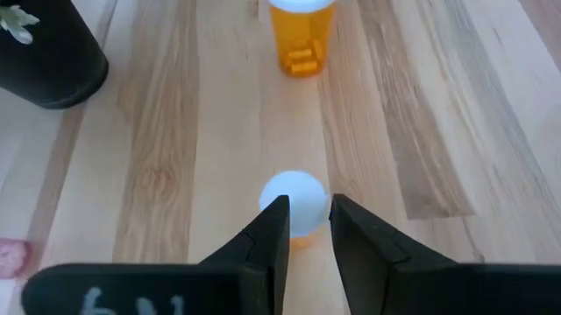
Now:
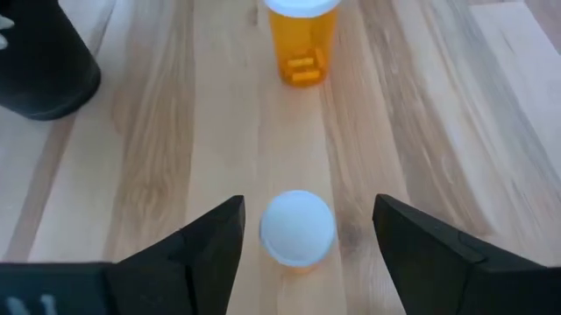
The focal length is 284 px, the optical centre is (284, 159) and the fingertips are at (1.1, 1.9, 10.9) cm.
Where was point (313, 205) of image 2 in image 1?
[308, 184]
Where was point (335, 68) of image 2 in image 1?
[332, 60]
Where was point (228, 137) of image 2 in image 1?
[231, 125]
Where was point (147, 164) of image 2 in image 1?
[155, 150]
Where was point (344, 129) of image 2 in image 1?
[339, 118]
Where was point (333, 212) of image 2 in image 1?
[328, 192]
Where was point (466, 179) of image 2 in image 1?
[452, 164]
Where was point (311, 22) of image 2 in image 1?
[310, 16]
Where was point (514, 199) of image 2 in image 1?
[495, 181]
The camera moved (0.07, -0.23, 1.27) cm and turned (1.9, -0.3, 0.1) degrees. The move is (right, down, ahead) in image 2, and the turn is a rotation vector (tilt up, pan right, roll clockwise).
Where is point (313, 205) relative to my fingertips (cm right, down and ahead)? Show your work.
Match in image 1: (308, 184)
Lens distortion: small, but the shift is too small to rely on once the turn is undone
Depth ≈ 9.2 cm
Right of the camera = (x - centre x) * depth / focal length = (313 - 284) * 9.2 / 284 = 0.9 cm
Down from the camera = (y - centre y) * depth / focal length = (205 - 159) * 9.2 / 284 = 1.5 cm
Offset = (right, down, depth) - fingertips = (0.9, 1.5, 9.2) - (1.1, 1.9, 10.9) = (-0.2, -0.4, -1.7) cm
Is that point where the fingertips would close? yes
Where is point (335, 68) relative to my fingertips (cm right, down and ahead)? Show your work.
Match in image 1: (332, 60)
Lens distortion: small
With the camera's turn undone = (332, 60) rotated by (-1.9, 0.3, -0.1) degrees = (333, 70)
Parallax in x = 333 - 335 = -2 px, too small to triangulate
Depth ≈ 21.1 cm
Right of the camera = (x - centre x) * depth / focal length = (335 - 284) * 21.1 / 284 = 3.8 cm
Down from the camera = (y - centre y) * depth / focal length = (68 - 159) * 21.1 / 284 = -6.8 cm
Offset = (right, down, depth) - fingertips = (3.8, -6.8, 21.1) - (1.1, 1.9, 10.9) = (2.7, -8.7, 10.2) cm
Is that point where the fingertips would close? no
